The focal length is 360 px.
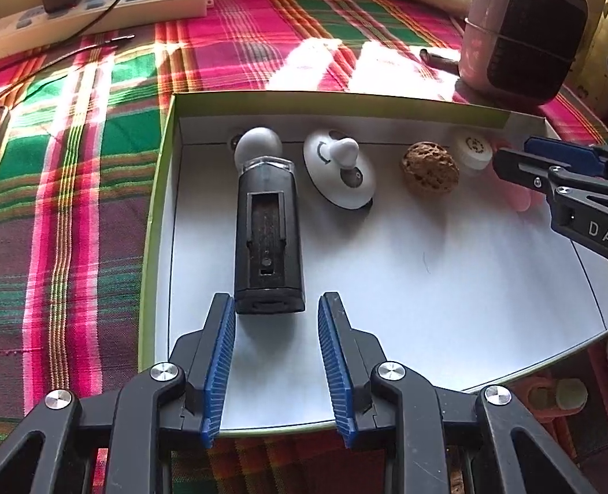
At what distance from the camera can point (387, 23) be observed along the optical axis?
32.5 cm

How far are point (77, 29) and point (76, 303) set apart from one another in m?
0.28

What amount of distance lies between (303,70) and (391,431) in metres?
0.24

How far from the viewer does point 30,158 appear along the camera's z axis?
0.16 metres

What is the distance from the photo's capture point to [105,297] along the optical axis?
0.13 meters

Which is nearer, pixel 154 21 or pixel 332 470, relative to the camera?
pixel 332 470

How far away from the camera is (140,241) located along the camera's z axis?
14.8 cm

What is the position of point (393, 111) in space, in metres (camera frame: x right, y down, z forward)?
(0.049, -0.072, 0.179)

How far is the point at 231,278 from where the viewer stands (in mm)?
144

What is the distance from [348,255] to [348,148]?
4.8 centimetres

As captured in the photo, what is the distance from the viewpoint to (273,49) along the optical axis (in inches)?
9.82

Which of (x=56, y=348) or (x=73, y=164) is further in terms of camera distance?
(x=73, y=164)

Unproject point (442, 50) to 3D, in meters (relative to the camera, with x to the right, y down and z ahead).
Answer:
(0.144, -0.192, 0.299)

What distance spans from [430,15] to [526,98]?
20.9cm

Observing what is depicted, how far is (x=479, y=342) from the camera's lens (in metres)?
0.14

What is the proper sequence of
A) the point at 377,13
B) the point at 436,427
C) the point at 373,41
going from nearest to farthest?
the point at 436,427 < the point at 373,41 < the point at 377,13

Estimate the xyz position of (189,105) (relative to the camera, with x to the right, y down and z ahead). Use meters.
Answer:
(-0.057, -0.070, 0.161)

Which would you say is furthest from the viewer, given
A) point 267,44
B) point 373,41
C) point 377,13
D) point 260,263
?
point 377,13

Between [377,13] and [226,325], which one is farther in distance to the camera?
[377,13]

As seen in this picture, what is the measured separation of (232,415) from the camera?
0.12 metres

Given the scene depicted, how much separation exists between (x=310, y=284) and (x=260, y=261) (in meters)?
0.03

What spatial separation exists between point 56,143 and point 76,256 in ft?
0.28

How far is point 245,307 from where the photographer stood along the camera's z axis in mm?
129
